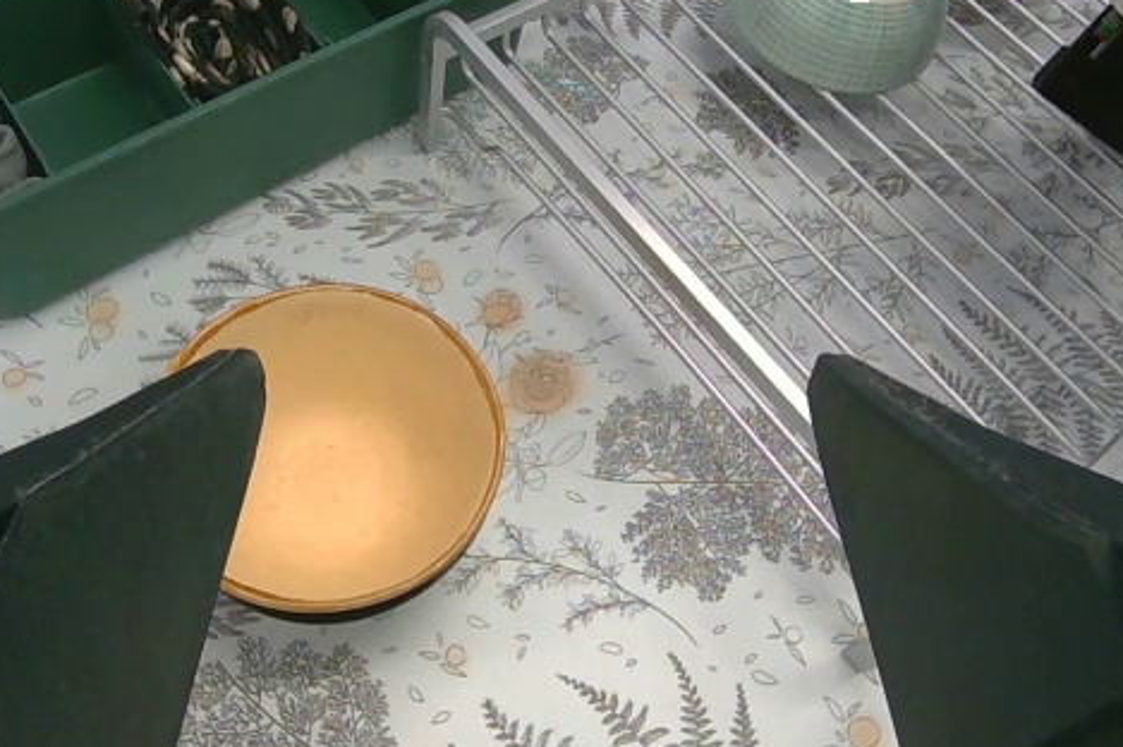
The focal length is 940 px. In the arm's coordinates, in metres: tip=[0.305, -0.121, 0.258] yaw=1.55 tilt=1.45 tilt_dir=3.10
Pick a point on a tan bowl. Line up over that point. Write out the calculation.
Tan bowl: pixel (343, 444)
Where the gripper would land: (446, 649)
Gap right in the picture ≈ -0.041 m
Gap up in the picture ≈ 0.049 m
Picture right, in the arm's axes = (cos(yaw), sin(yaw)) = (cos(1.55), sin(1.55)) = (0.021, 1.000)
Picture up, in the arm's axes = (-sin(yaw), cos(yaw)) = (-1.000, 0.021)
Move = gap right × picture right + gap up × picture up = -0.041 × (0.021, 1.000) + 0.049 × (-1.000, 0.021) = (-0.050, -0.040) m
Target = tip + move = (0.305, -0.121) + (-0.050, -0.040) = (0.255, -0.161) m
Length of the move = √((-0.050)² + (-0.040)²) = 0.064 m
Already lined up (within 0.02 m)? 0.064 ≥ 0.02, so no
